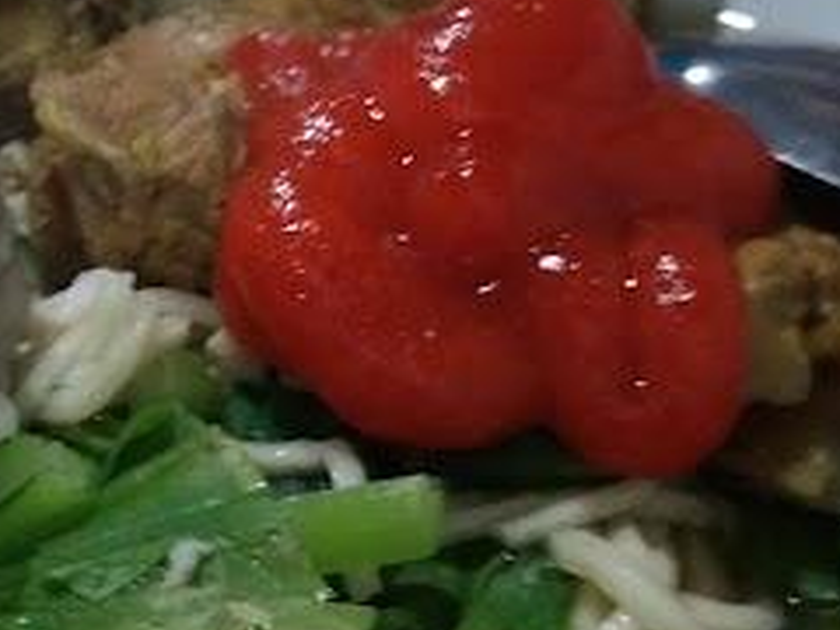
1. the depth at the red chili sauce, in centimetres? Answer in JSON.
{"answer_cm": 36.8}
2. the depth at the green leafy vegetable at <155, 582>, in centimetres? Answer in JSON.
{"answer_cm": 37.1}
